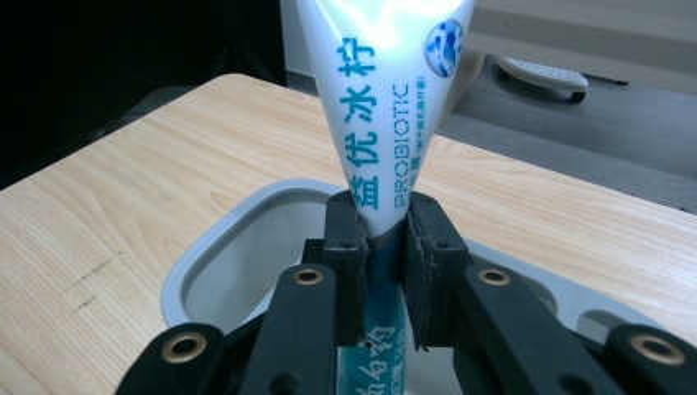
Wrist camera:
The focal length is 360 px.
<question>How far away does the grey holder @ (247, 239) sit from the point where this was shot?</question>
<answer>Depth: 5.5 in.</answer>
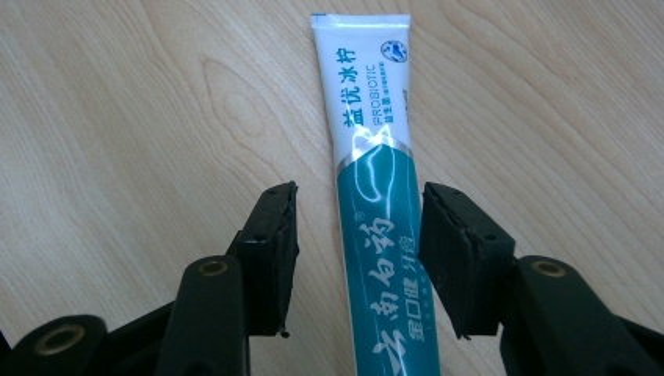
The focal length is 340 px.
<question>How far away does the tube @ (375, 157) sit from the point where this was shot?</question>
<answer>Depth: 5.3 in.</answer>
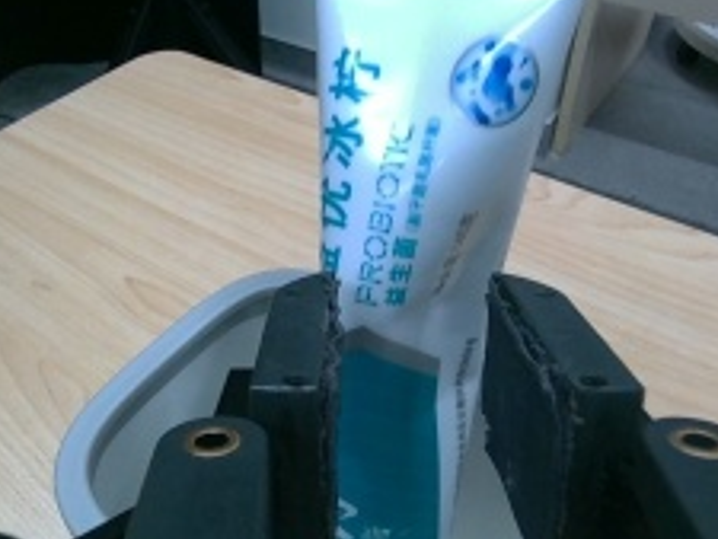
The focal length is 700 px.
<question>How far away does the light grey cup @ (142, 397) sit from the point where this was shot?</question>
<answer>Depth: 5.5 in.</answer>
